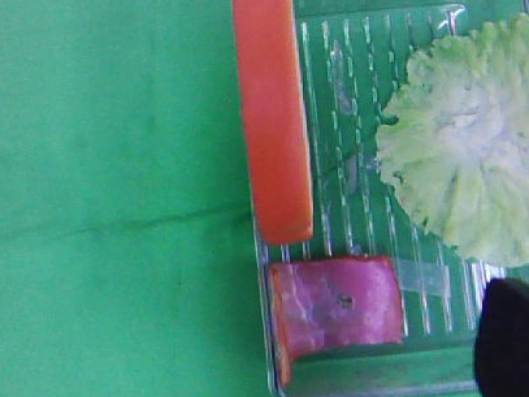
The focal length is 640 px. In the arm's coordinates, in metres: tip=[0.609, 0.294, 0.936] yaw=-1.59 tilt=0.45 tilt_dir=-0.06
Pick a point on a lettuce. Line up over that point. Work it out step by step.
Lettuce: pixel (489, 160)
Going straight down, the gripper lands at: (202, 256)
Gap right in the image ≈ 0.135 m
Gap up in the image ≈ 0.049 m
Image right, in the arm's axes = (cos(yaw), sin(yaw)) = (cos(-1.59), sin(-1.59)) = (-0.019, -1.000)
Image up, in the arm's axes = (-sin(yaw), cos(yaw)) = (1.000, -0.019)
Move = gap right × image right + gap up × image up = 0.135 × (-0.019, -1.000) + 0.049 × (1.000, -0.019) = (0.046, -0.136) m
Target = tip + move = (0.609, 0.294) + (0.046, -0.136) = (0.655, 0.158) m
Distance to move = √(0.046² + (-0.136)²) = 0.144 m
Lined up to begin with (within 0.02 m)? 0.144 ≥ 0.02, so no
